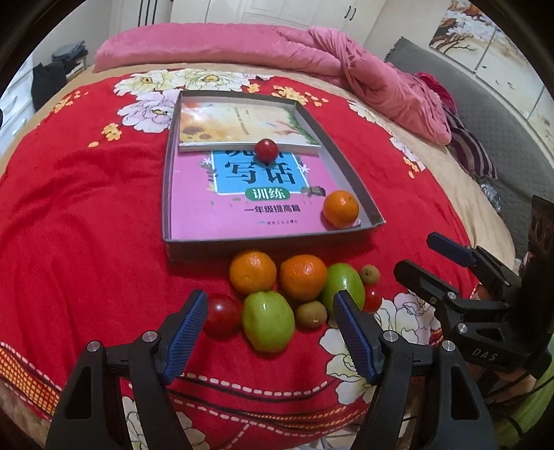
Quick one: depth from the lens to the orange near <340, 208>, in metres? 0.212 metres
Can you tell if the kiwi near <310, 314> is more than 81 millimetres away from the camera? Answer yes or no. Yes
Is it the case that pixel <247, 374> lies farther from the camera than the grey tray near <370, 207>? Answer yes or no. No
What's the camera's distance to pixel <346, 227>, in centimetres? 22.4 centimetres
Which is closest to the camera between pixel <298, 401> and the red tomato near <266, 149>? Pixel <298, 401>
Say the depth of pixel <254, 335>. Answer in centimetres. 14.3 centimetres
